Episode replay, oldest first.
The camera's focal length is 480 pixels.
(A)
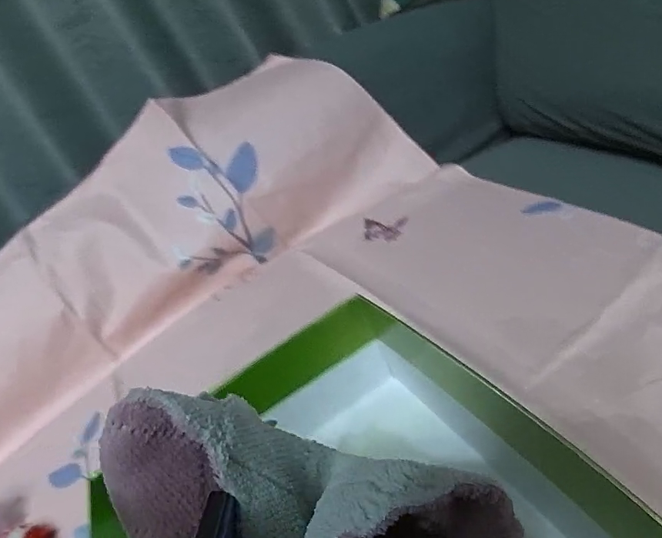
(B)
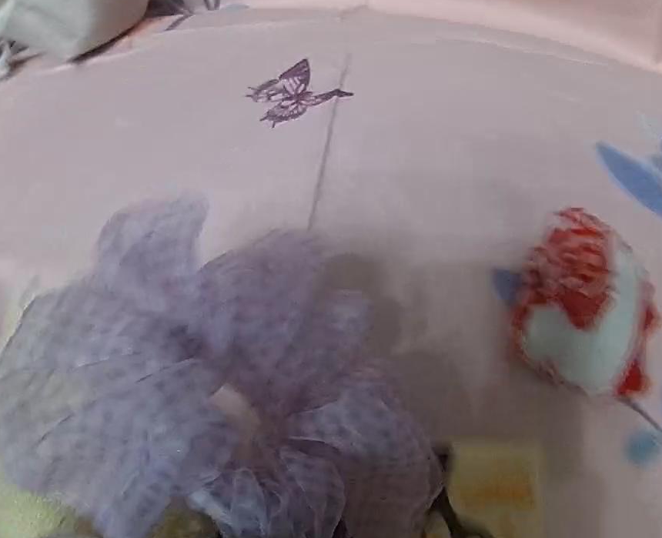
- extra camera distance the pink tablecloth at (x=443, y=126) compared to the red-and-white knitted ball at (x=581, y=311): 8.8 centimetres
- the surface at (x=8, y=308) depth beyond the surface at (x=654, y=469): 5.7 centimetres
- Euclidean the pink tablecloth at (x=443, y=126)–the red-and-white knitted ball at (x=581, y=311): 12.4 centimetres
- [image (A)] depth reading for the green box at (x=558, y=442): 15.0 centimetres
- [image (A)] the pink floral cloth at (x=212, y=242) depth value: 54.7 centimetres
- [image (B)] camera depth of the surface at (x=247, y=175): 21.9 centimetres
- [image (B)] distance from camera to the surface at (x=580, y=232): 15.5 centimetres
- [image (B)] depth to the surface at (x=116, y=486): 7.2 centimetres
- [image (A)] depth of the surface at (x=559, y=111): 54.5 centimetres
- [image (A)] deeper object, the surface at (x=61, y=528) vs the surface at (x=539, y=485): the surface at (x=61, y=528)
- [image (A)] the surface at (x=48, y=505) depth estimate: 34.8 centimetres
